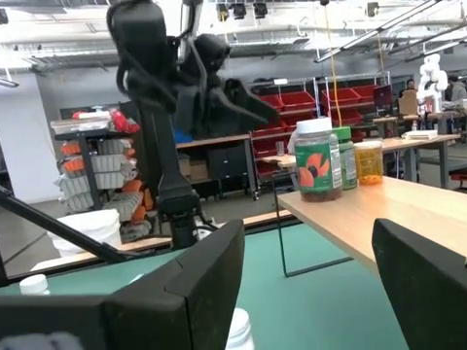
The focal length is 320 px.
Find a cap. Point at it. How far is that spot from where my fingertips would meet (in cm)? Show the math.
Where the fingertips would meet: at (308, 230), depth ≈ 10.9 cm
Cap: at (313, 125), depth ≈ 45.6 cm
Forward = object depth - fingertip depth = 45.6 - 10.9 = 34.7 cm
Right of the fingertips ≈ 4.2 cm
Down from the fingertips ≈ -9.2 cm
Total distance = √(forward² + right² + down²) = √(34.7² + 4.2² + (-9.2)²) = 36.1 cm
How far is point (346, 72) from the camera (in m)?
5.197
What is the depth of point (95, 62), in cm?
493.9
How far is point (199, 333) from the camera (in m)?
0.064
